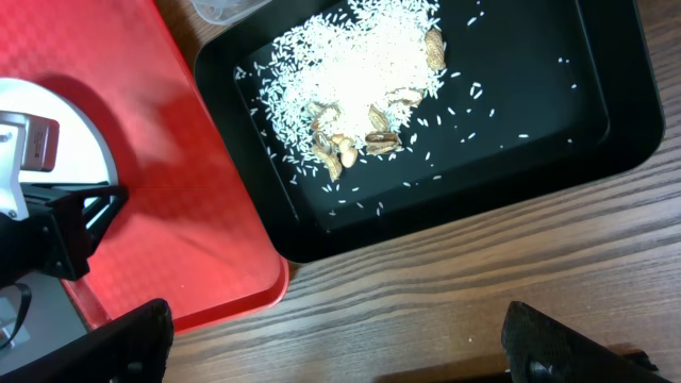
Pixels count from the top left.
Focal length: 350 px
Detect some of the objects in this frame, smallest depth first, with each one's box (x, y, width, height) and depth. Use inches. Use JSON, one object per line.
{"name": "black tray", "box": [195, 0, 469, 262], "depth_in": 9.3}
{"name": "red tray", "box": [0, 0, 288, 333], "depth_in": 14.0}

